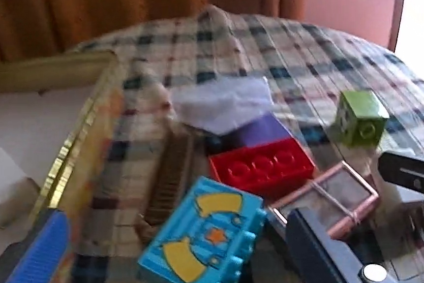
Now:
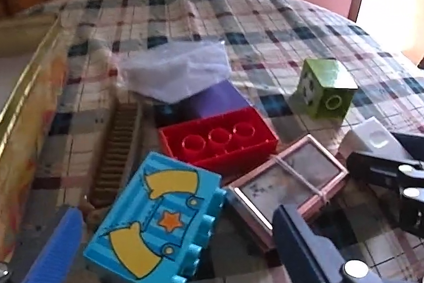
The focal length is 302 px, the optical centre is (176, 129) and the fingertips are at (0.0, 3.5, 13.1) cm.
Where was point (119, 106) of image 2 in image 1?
[173, 137]
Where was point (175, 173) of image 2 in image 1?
[222, 196]
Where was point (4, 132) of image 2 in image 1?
[70, 156]
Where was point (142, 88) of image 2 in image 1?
[193, 120]
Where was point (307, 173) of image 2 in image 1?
[340, 197]
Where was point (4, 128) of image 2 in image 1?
[70, 153]
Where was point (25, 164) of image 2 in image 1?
[85, 186]
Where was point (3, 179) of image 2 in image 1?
[68, 198]
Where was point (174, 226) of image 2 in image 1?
[219, 240]
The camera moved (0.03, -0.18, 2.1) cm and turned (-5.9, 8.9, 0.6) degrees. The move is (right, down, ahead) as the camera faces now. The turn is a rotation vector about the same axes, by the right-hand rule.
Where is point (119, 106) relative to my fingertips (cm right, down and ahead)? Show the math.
Match in image 1: (173, 137)
Lens distortion: small
Without the rotation = (173, 137) rotated by (5.9, -8.9, -0.6) degrees = (125, 106)
Disparity in x = 125 - 119 = 6 px, too small to triangulate
Depth ≈ 20.1 cm
Right of the camera = (x - centre x) × depth / focal length = (119 - 176) × 20.1 / 302 = -3.8 cm
Down from the camera = (y - centre y) × depth / focal length = (106 - 129) × 20.1 / 302 = -1.5 cm
From the fingertips = (right, down, depth) - fingertips = (-3.8, -1.5, 20.1) - (0.0, 3.5, 13.1) = (-3.8, -5.0, 7.0) cm
Between the fingers? no
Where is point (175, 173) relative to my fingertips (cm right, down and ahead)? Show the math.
Match in image 1: (222, 196)
Lens distortion: too large to triangulate
Depth ≈ 14.0 cm
Right of the camera = (x - centre x) × depth / focal length = (175 - 176) × 14.0 / 302 = 0.0 cm
Down from the camera = (y - centre y) × depth / focal length = (173 - 129) × 14.0 / 302 = 2.0 cm
From the fingertips = (right, down, depth) - fingertips = (0.0, 2.0, 14.0) - (0.0, 3.5, 13.1) = (0.0, -1.5, 0.9) cm
Between the fingers? maybe
